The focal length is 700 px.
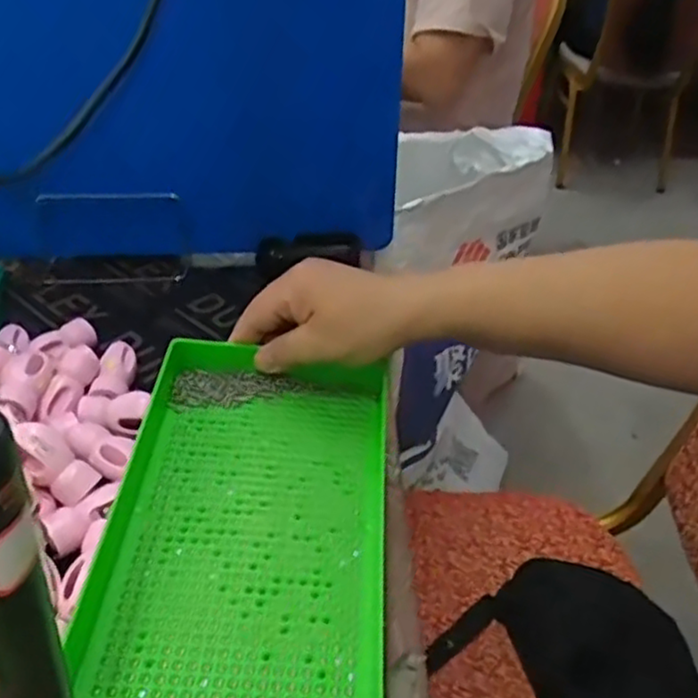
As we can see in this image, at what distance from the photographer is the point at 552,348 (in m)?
0.440

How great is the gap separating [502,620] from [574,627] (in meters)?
0.083

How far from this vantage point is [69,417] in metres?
0.539

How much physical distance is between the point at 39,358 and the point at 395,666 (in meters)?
0.357

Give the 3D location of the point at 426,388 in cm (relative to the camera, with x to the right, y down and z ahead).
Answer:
(11.1, 5.6, 99.5)

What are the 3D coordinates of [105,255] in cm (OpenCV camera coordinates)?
(-26.8, -10.3, 78.5)

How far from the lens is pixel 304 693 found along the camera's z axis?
33.7 centimetres

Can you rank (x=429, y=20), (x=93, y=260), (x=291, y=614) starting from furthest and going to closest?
1. (x=429, y=20)
2. (x=93, y=260)
3. (x=291, y=614)

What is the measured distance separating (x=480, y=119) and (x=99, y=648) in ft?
3.969

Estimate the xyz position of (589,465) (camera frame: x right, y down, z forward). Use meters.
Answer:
(0.534, 0.259, 1.536)

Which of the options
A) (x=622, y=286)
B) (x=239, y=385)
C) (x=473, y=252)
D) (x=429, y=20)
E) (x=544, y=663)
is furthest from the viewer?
(x=429, y=20)

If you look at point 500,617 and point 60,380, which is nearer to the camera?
point 60,380

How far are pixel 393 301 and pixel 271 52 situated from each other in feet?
1.446

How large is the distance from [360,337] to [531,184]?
2.022ft

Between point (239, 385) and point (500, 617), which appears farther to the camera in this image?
point (500, 617)

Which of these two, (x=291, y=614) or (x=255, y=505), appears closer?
(x=291, y=614)

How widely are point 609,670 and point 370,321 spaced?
44.8 centimetres

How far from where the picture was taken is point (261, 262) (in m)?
0.778

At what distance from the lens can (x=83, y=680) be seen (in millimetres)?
337

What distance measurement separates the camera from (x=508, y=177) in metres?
0.908

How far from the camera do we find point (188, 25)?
767 millimetres

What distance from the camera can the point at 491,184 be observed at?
898 millimetres

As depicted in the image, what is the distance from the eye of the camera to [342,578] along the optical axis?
1.263 ft
